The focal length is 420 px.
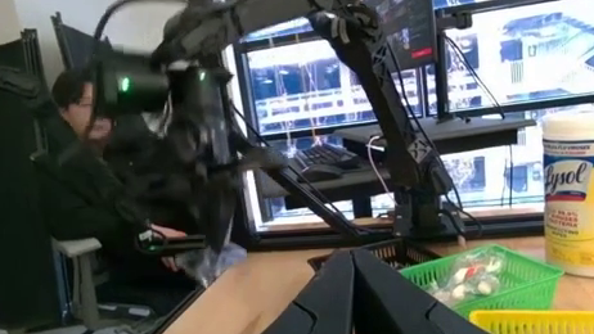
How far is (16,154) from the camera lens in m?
2.584

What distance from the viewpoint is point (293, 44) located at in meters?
3.541

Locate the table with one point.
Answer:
[264,298]

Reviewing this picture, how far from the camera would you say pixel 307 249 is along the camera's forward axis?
79.8 centimetres

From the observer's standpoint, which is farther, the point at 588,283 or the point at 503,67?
the point at 503,67

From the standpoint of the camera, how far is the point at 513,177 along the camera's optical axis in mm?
3140

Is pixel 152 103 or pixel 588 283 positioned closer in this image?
pixel 152 103

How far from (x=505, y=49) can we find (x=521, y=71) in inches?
8.49

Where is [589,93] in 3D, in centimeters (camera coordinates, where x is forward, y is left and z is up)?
(322.6, -231.7, 58.6)

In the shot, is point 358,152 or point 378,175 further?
point 358,152

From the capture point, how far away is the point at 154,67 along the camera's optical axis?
1.521ft

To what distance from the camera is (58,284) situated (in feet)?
8.209

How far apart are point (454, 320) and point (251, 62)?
373.0cm

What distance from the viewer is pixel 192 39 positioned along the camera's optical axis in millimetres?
477

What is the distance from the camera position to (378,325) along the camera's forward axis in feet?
0.241

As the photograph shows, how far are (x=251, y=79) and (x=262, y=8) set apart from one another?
3204mm

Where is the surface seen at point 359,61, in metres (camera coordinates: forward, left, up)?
(0.631, -0.094, 0.157)

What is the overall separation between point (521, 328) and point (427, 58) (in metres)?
0.965
